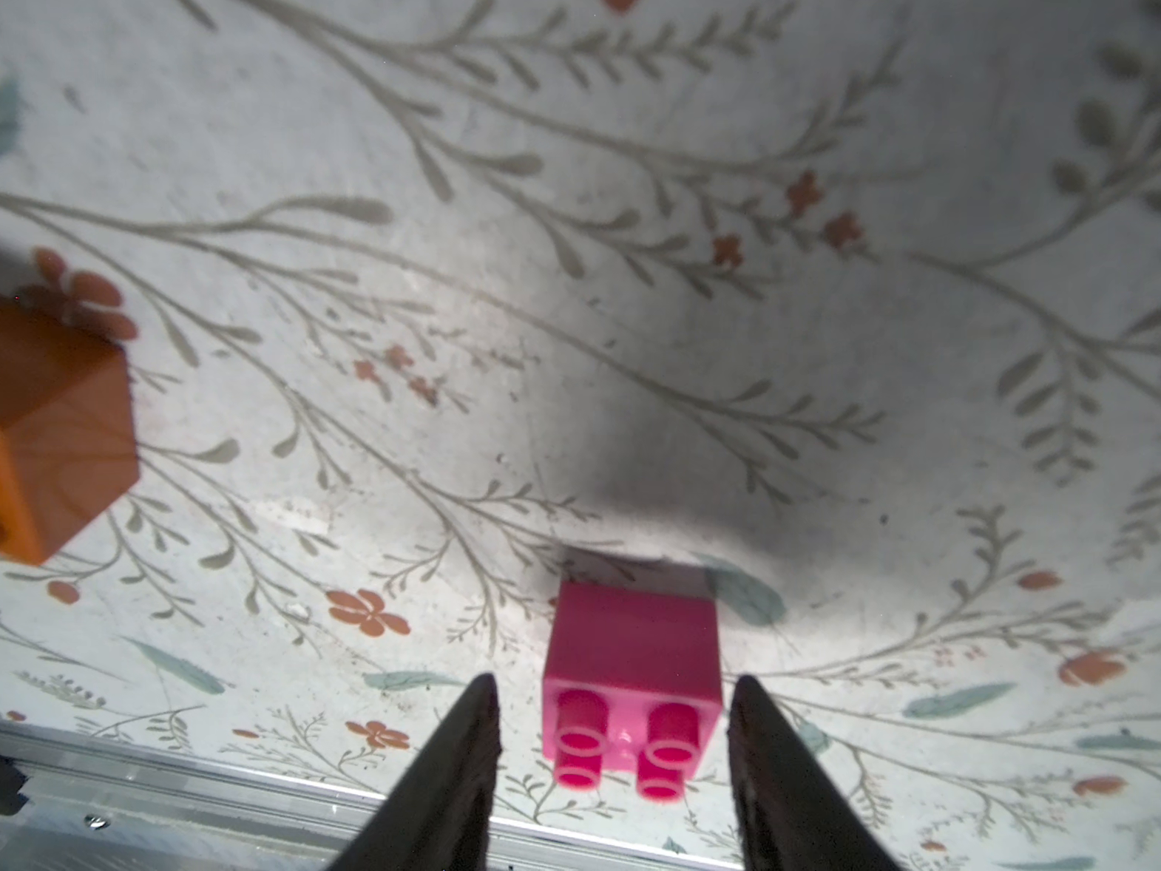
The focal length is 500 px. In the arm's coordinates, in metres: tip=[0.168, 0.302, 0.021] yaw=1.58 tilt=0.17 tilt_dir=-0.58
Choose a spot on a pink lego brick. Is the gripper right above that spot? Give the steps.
Pink lego brick: pixel (634, 647)
Spot straight below the gripper: (624, 701)
Error right in the picture ≈ 0.001 m
Error up in the picture ≈ 0.013 m
Picture right, in the arm's axes = (cos(yaw), sin(yaw)) = (cos(1.58), sin(1.58)) = (-0.009, 1.000)
Picture up, in the arm's axes = (-sin(yaw), cos(yaw)) = (-1.000, -0.009)
Move = error right × picture right + error up × picture up = 0.001 × (-0.009, 1.000) + 0.013 × (-1.000, -0.009) = (-0.013, 0.001) m
Goal = tip + move = (0.168, 0.302) + (-0.013, 0.001) = (0.155, 0.303) m
Distance to move = √((-0.013)² + 0.001²) = 0.013 m
Lined up (within 0.02 m)? 0.013 < 0.02, so yes
